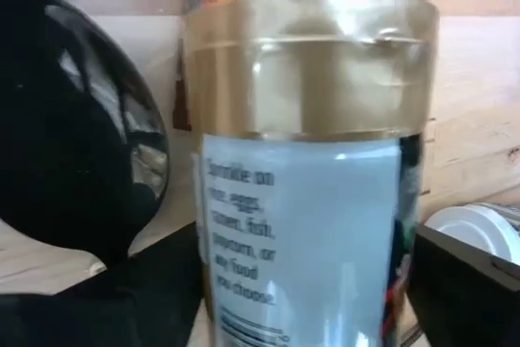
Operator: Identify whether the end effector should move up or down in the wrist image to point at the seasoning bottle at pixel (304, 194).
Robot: up
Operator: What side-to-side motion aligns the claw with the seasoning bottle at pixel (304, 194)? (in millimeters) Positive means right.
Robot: -5
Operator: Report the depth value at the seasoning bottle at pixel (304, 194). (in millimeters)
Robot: 59
